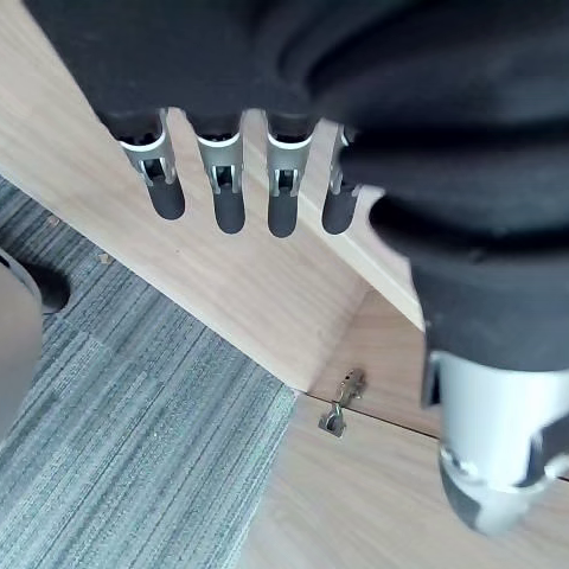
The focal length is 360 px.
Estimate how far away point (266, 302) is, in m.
0.598
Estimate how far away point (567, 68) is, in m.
0.036
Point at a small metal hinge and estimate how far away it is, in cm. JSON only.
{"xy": [332, 423], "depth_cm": 53.1}
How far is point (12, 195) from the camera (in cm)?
52.0
